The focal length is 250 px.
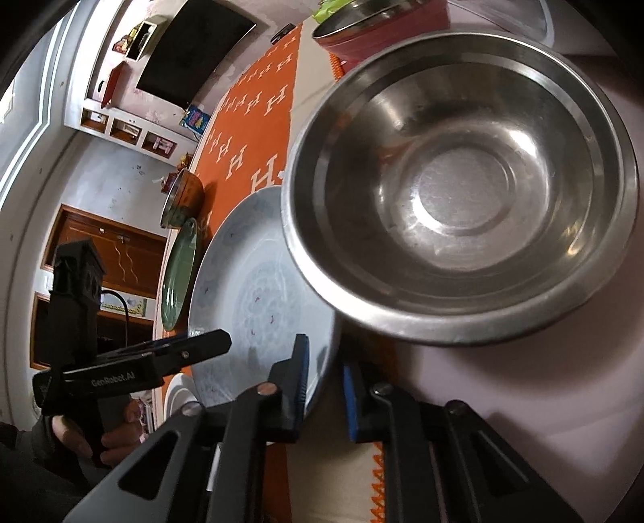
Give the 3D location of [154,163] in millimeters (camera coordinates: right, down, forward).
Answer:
(-2725, -1833, 2982)

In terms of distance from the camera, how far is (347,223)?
113 millimetres

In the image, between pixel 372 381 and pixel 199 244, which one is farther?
pixel 199 244

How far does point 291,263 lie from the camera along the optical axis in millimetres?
159

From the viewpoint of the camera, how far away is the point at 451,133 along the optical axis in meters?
0.10

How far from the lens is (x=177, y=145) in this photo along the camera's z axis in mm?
2047

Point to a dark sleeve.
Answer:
(24, 455)

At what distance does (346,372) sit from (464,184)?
10.4 cm

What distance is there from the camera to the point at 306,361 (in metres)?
0.10

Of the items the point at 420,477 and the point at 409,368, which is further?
the point at 409,368

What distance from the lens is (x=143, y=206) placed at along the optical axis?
111.96 inches

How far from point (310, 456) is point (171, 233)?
0.58 metres

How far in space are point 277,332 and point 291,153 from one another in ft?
0.35

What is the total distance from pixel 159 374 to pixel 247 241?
0.12 m

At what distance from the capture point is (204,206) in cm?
35.9

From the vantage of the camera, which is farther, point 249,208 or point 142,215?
point 142,215

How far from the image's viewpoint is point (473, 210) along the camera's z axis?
9.8cm

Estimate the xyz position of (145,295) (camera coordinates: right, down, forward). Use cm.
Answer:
(-240.6, 25.7, 269.8)
